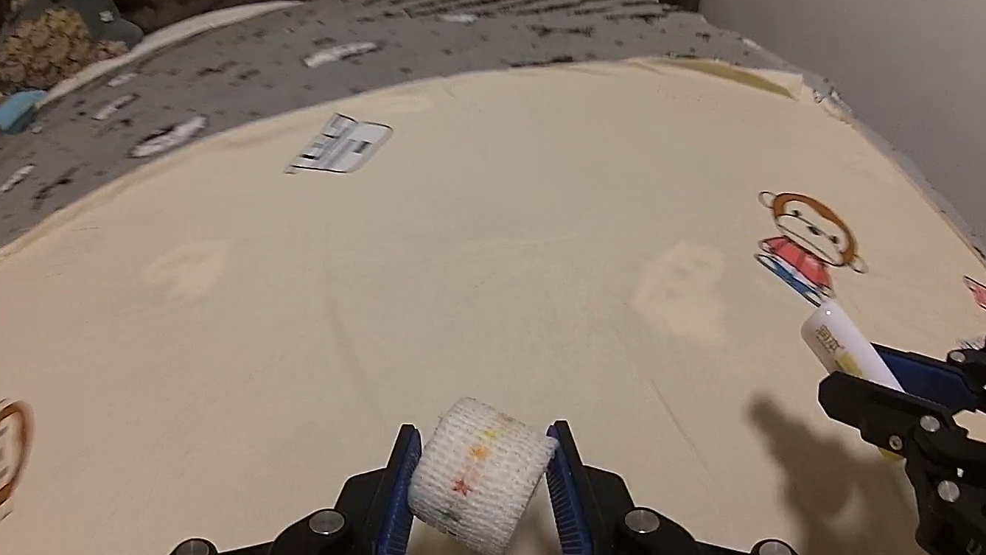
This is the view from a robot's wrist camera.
(1) Which of these is closer to the viewer: the white gauze roll at (x=480, y=483) or the cream sheet at (x=410, y=306)?
1) the cream sheet
2) the white gauze roll
Solution: 2)
(2) Would a 0.04 meters slot accommodate the white gauze roll at (x=480, y=483) widthwise?
1) No
2) Yes
Solution: 2)
